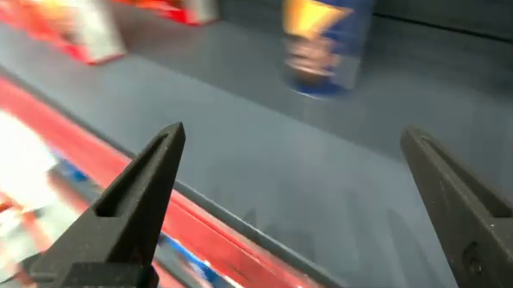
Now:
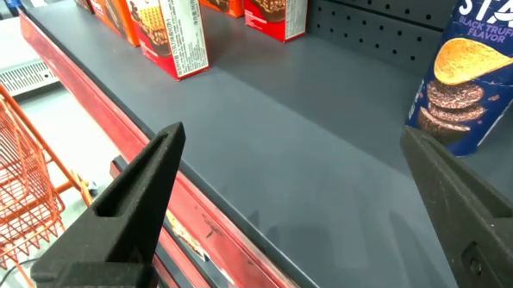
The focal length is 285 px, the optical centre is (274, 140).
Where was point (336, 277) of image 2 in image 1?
[223, 193]
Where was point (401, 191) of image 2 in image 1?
[282, 128]
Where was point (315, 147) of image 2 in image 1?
[215, 106]
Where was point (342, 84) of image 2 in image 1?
[244, 55]
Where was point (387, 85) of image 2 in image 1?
[282, 53]
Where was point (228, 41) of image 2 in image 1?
[144, 30]
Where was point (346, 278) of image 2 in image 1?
[231, 193]
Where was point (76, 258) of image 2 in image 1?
on the gripper
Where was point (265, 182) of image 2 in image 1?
hidden
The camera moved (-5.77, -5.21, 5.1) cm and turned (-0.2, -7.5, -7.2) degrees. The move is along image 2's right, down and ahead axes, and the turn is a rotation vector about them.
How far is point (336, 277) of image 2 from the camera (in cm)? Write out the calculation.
In image 1: (223, 193)
Lens distortion: small
With the camera's turn undone = (223, 193) rotated by (0.2, 7.5, 7.2) degrees = (255, 187)
Parallax in y = 187 - 277 = -90 px
Pixels from centre = 187 - 140 = 47 px
Depth = (focal length × move down - pixels from centre × move ahead) / parallax = (285 × (-5.21) - 47 × 5.1) / (-90) = (-1484.85 - 239.7) / (-90) = -1724.55 / (-90) = 19.2 cm
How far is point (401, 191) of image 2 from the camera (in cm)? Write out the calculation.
In image 1: (282, 128)
Lens distortion: small
With the camera's turn undone = (282, 128) rotated by (0.2, 7.5, 7.2) degrees = (321, 130)
Parallax in x = 321 - 401 = -80 px
Pixels from centre = 321 - 274 = 47 px
Depth = (focal length × move right - pixels from centre × move ahead) / parallax = (285 × (-5.77) - 47 × 5.1) / (-80) = (-1644.45 - 239.7) / (-80) = -1884.15 / (-80) = 23.6 cm
